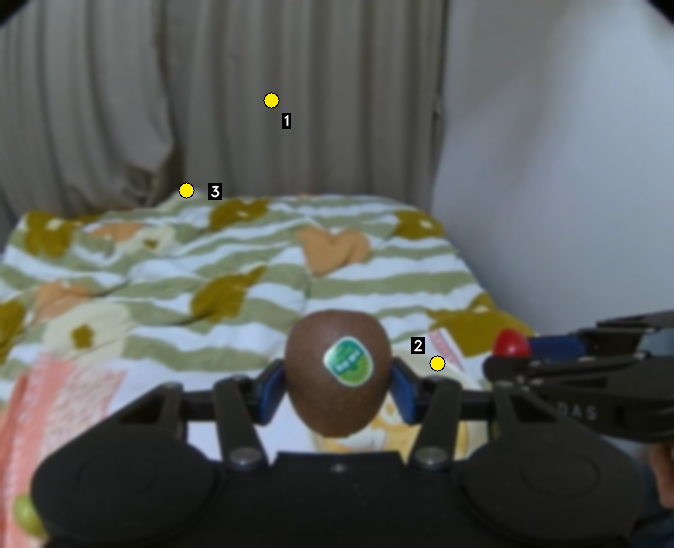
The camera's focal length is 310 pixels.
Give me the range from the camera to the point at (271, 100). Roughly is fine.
1064 millimetres
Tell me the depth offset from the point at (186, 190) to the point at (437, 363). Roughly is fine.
-790 millimetres
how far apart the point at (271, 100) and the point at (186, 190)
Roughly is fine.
509 millimetres
